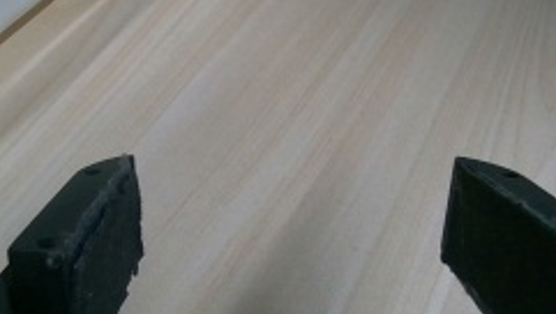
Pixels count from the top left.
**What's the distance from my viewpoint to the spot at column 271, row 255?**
about 15.5 cm

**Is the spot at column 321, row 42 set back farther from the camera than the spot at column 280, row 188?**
yes

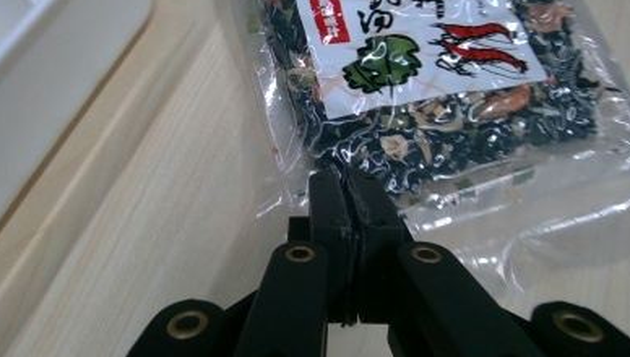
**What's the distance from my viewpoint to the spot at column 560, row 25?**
about 16.6 cm

